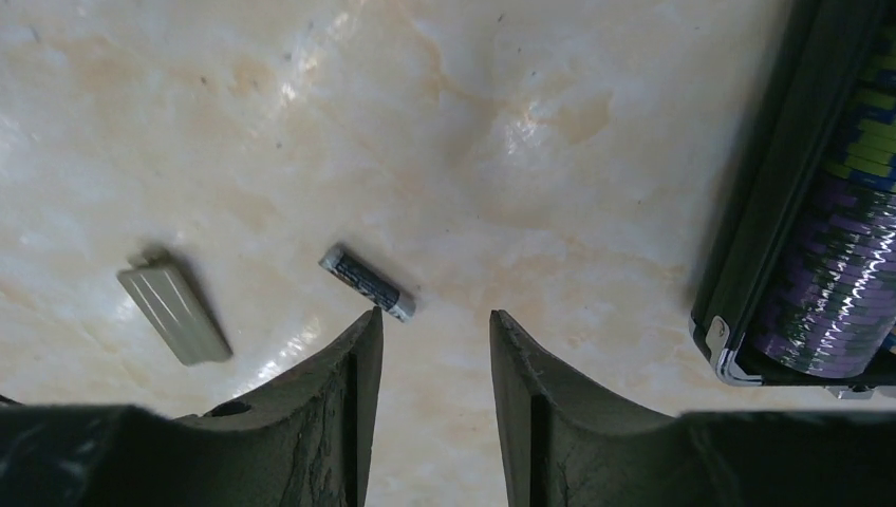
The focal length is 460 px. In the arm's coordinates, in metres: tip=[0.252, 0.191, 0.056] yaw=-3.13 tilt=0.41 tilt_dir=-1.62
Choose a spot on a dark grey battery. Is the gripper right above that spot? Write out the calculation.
Dark grey battery: at (359, 277)
Spot straight below the gripper: (435, 262)
Error right in the image ≈ -0.030 m
Error up in the image ≈ -0.005 m
Image right, in the arm's axes = (cos(yaw), sin(yaw)) = (cos(-3.13), sin(-3.13)) = (-1.000, -0.012)
Image up, in the arm's axes = (-sin(yaw), cos(yaw)) = (0.012, -1.000)
Move = error right × image right + error up × image up = -0.030 × (-1.000, -0.012) + (-0.005) × (0.012, -1.000) = (0.030, 0.005) m
New position = tip + move = (0.252, 0.191) + (0.030, 0.005) = (0.282, 0.196) m
Distance to move = √(0.030² + 0.005²) = 0.030 m
Lined up (within 0.02 m)? 0.030 ≥ 0.02, so no
